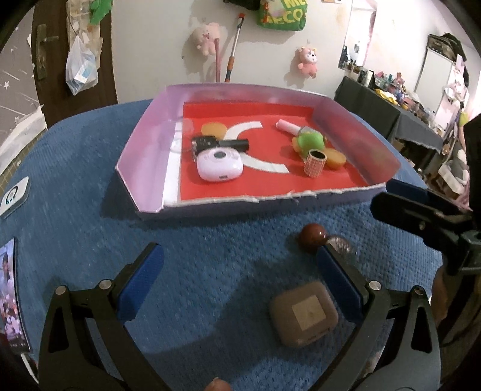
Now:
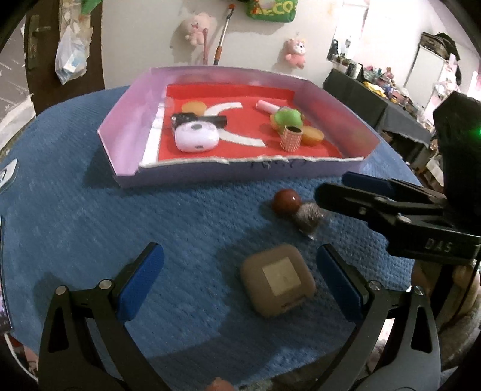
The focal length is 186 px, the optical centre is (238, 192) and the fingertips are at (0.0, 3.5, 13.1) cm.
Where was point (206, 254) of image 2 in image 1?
[235, 291]
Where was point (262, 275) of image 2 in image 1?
[290, 311]
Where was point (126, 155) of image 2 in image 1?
[146, 186]
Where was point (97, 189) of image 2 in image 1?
[116, 220]
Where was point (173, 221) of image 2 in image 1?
[201, 258]
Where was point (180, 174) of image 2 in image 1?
[207, 210]
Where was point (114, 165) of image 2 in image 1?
[136, 201]
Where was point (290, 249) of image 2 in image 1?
[317, 285]
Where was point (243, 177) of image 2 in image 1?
[269, 209]
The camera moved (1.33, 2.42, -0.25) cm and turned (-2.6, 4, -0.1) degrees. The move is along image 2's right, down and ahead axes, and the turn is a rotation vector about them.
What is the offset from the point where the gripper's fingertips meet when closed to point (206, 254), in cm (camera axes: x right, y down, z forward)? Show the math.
Match in image 1: (235, 291)
Lens distortion: too large to triangulate
Estimated depth ≈ 13.7 cm
Right of the camera ≈ -2.5 cm
Down from the camera ≈ 4.8 cm
Offset = (right, down, depth) − fingertips = (-2.5, 4.8, 13.7) − (0.0, 3.5, 13.1) = (-2.5, 1.3, 0.6) cm
Between the fingers? maybe
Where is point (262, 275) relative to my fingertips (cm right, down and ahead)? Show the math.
Match in image 1: (290, 311)
Lens distortion: too large to triangulate
Estimated depth ≈ 11.6 cm
Right of the camera ≈ 1.6 cm
Down from the camera ≈ 5.6 cm
Offset = (right, down, depth) − fingertips = (1.6, 5.6, 11.6) − (0.0, 3.5, 13.1) = (1.6, 2.1, -1.5) cm
Between the fingers? maybe
